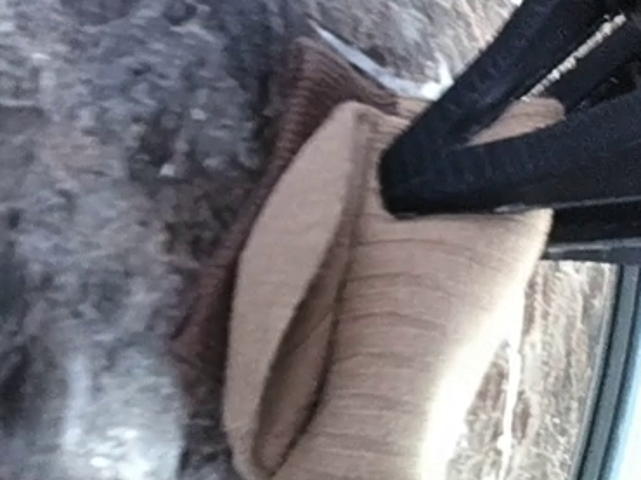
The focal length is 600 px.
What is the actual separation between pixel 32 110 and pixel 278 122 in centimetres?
4.8

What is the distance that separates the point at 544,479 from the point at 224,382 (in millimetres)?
155

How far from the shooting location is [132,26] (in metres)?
0.092

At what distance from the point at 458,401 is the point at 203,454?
4.7 centimetres

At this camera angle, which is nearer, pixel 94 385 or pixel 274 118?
pixel 94 385

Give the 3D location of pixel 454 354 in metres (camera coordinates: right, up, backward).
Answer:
(0.023, -0.019, -0.097)

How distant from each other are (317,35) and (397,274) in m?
0.054

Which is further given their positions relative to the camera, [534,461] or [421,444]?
[534,461]

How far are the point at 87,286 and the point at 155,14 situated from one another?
0.156ft

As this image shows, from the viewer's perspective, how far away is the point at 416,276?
0.100m

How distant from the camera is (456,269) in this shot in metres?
0.099

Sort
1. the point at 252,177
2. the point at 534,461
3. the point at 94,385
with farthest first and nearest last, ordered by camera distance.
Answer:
the point at 534,461
the point at 252,177
the point at 94,385

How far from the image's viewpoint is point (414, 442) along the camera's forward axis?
92mm

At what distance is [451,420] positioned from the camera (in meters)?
0.098

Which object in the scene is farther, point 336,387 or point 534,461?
point 534,461

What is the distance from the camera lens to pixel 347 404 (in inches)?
3.67

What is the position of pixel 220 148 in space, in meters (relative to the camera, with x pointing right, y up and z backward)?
(-0.018, 0.016, -0.105)

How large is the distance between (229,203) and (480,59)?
0.178 ft

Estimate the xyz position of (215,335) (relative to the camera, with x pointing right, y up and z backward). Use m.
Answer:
(-0.019, -0.017, -0.105)

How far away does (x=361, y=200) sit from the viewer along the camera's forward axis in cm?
10.9

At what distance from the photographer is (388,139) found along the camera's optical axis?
11.7 centimetres

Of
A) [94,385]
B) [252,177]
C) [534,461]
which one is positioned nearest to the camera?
[94,385]

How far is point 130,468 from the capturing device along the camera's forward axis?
3.70 inches
